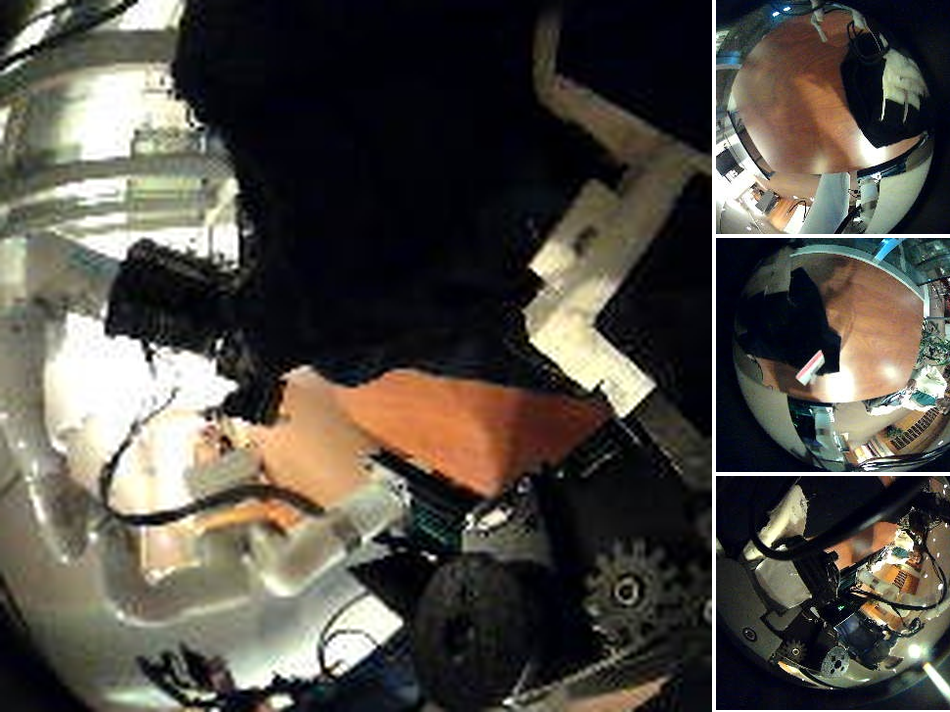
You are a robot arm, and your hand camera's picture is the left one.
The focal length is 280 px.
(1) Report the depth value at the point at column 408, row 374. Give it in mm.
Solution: 388 mm.
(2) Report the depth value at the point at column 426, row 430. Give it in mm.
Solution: 386 mm.
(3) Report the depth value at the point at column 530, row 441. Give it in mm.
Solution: 255 mm.
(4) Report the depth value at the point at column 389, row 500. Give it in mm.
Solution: 571 mm.
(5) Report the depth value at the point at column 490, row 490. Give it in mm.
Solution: 319 mm.
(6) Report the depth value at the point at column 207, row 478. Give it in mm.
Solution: 5509 mm.
